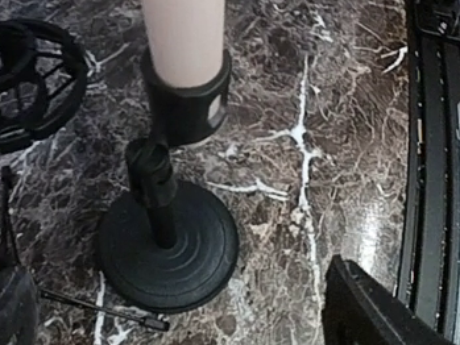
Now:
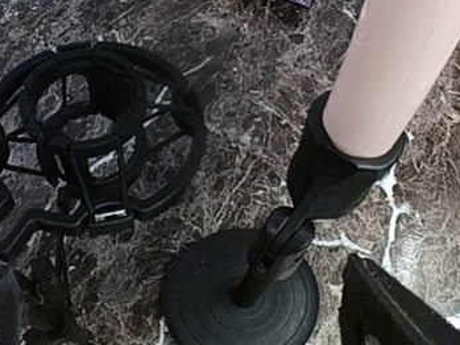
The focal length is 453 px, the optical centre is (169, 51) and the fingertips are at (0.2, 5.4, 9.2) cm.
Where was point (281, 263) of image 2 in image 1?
[150, 186]
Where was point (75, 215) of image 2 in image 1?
out of view
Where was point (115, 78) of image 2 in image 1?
[15, 39]
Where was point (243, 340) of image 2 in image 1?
[170, 278]
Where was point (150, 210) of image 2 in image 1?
[42, 128]
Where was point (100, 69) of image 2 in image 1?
[5, 35]
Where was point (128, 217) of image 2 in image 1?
[25, 134]
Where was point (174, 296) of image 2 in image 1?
[106, 246]
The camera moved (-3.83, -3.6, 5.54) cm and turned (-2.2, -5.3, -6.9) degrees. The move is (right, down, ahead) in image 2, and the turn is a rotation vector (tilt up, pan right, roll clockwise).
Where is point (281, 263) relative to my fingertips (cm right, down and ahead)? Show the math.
In image 1: (150, 186)
Lens distortion: too large to triangulate
Estimated depth ≈ 18.6 cm
Right of the camera ≈ 5.1 cm
Down from the camera ≈ 9.6 cm
Offset = (right, down, depth) − fingertips = (5.1, 9.6, 18.6) − (0.2, 5.4, 9.2) = (4.9, 4.2, 9.4) cm
Would the fingertips close on that exact spot? no
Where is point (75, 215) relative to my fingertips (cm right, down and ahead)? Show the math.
In image 1: out of view, so can't triangulate
Estimated depth ≈ 15.5 cm
Right of the camera ≈ -3.4 cm
Down from the camera ≈ 5.9 cm
Offset = (right, down, depth) − fingertips = (-3.4, 5.9, 15.5) − (0.2, 5.4, 9.2) = (-3.6, 0.5, 6.3) cm
Would the fingertips close on that exact spot? no
